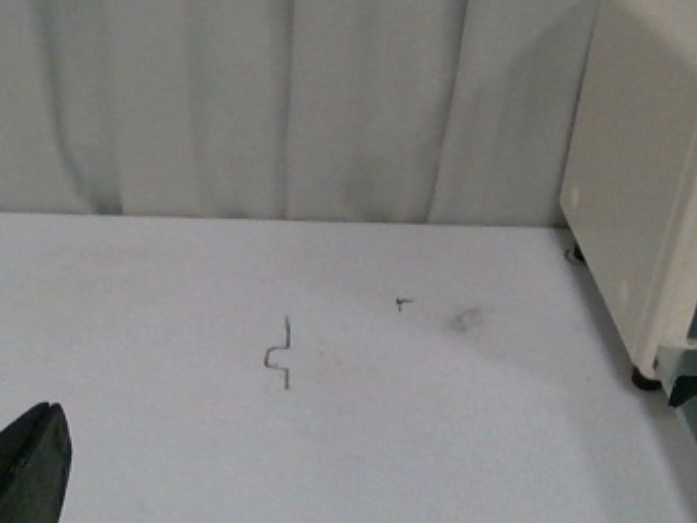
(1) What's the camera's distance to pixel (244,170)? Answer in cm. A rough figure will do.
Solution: roughly 62 centimetres
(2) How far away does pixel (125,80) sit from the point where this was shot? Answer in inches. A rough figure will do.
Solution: roughly 22 inches
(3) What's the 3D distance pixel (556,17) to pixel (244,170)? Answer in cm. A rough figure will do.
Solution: roughly 25 centimetres
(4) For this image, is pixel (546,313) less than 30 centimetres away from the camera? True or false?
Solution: false
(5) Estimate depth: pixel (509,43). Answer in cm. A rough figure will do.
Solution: roughly 56 centimetres
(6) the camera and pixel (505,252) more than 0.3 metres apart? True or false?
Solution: true
